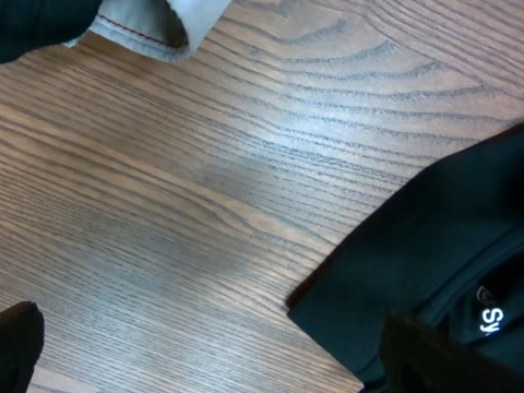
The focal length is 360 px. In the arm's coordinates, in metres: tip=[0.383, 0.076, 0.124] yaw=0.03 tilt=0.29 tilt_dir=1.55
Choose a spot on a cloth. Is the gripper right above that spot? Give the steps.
Cloth: at (449, 260)
Where the gripper would land: (210, 215)
Offset right in the image ≈ 0.154 m
Offset up in the image ≈ -0.028 m
Image right, in the arm's axes = (cos(yaw), sin(yaw)) = (cos(0.03), sin(0.03)) = (1.000, 0.030)
Image up, in the arm's axes = (-sin(yaw), cos(yaw)) = (-0.030, 1.000)
Move = offset right * image right + offset up * image up = 0.154 * (1.000, 0.030) + (-0.028) * (-0.030, 1.000) = (0.155, -0.023) m
New position = tip + move = (0.383, 0.076) + (0.155, -0.023) = (0.538, 0.053) m
Length of the move = sqrt(0.155^2 + (-0.023)^2) = 0.157 m
Lined up (within 0.02 m)? 0.157 >= 0.02, so no
